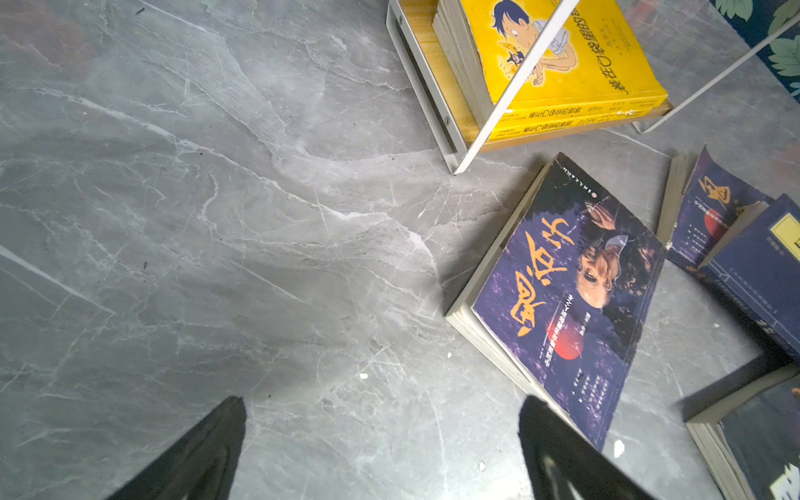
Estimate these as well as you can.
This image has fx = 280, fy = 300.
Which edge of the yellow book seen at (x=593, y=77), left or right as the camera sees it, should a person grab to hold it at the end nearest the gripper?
Left
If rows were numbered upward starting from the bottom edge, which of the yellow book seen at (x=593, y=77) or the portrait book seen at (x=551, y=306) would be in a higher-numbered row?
The yellow book
